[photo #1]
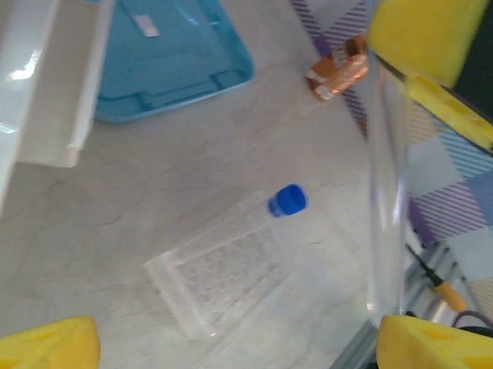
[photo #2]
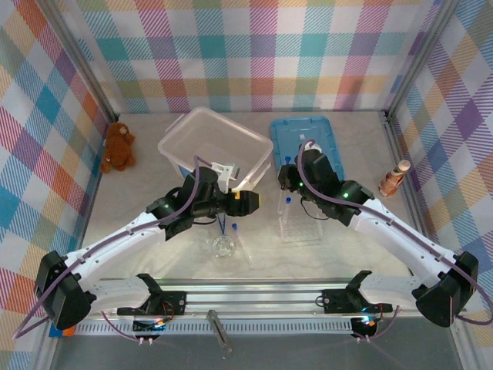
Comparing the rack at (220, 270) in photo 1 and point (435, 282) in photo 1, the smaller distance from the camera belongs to the rack at (220, 270) in photo 1.
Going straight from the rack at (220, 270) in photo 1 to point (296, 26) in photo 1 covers 44.8 centimeters.
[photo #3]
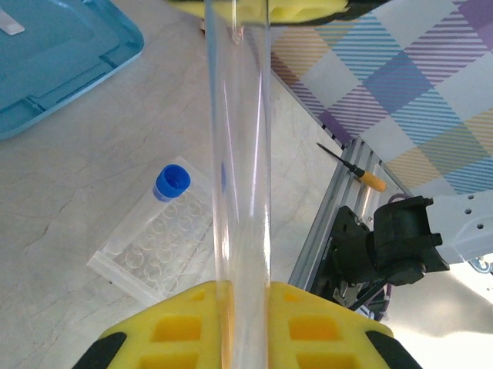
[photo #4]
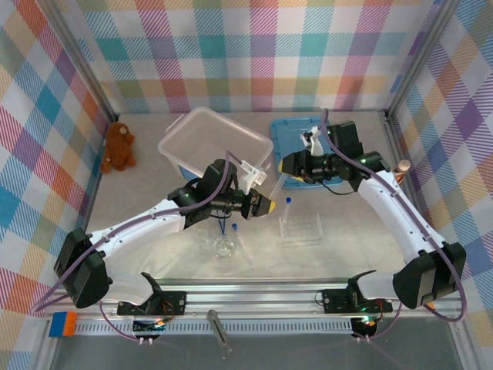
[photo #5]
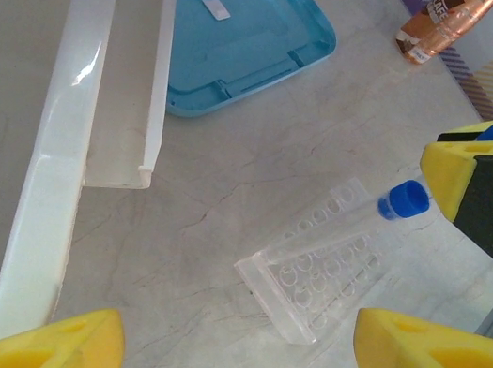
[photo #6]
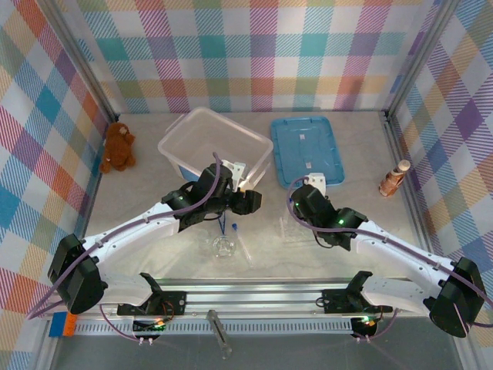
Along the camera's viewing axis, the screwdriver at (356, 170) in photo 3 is 56.1 centimeters out.
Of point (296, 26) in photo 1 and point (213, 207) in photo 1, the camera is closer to point (213, 207) in photo 1.
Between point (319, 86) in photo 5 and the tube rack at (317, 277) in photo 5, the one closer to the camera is the tube rack at (317, 277) in photo 5.
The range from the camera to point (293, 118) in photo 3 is 53.3 centimeters.
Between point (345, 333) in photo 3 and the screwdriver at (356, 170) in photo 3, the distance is 53.5 centimeters.
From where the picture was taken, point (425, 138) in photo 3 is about 59.1 centimeters away.
